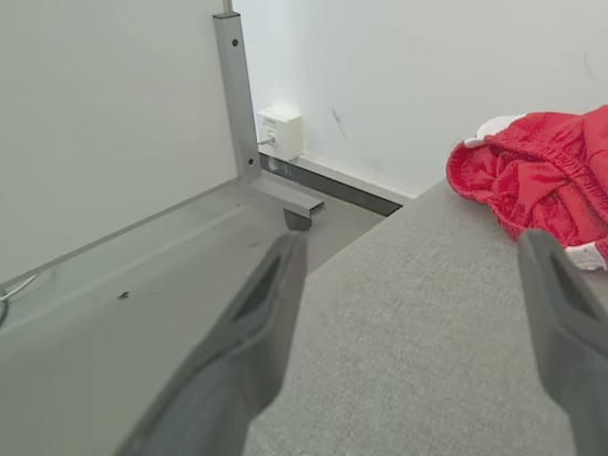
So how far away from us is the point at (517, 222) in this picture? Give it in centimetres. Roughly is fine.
Around 34 centimetres.
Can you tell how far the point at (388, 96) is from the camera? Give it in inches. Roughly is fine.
Around 35 inches.
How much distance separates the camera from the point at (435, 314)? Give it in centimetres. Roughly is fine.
Around 30 centimetres.
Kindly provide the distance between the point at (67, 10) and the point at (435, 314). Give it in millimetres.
Around 663 millimetres.
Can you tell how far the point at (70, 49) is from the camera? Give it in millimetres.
Around 751 millimetres.
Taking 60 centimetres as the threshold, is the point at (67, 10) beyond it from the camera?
Yes.
